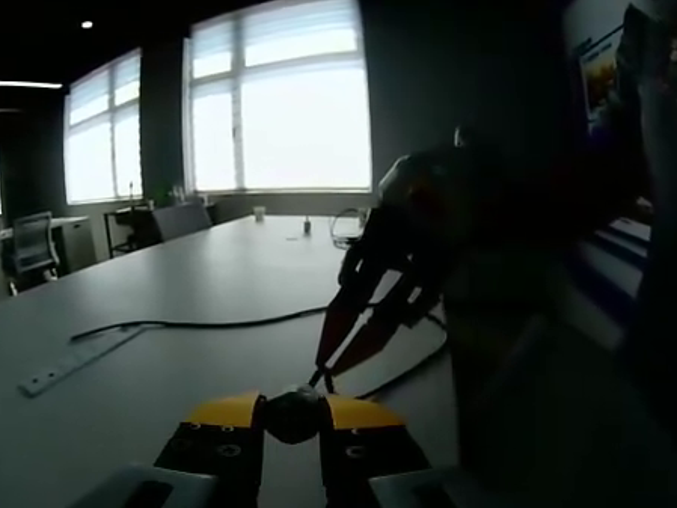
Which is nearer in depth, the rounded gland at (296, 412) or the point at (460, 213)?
rounded gland at (296, 412)
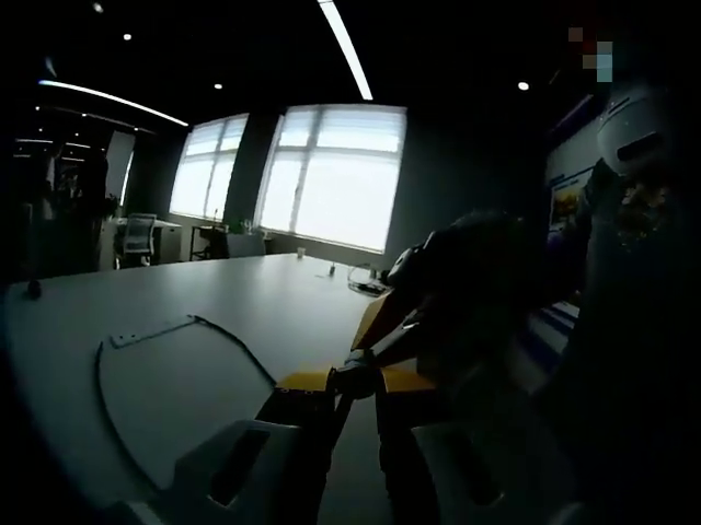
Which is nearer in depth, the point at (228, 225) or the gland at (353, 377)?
gland at (353, 377)
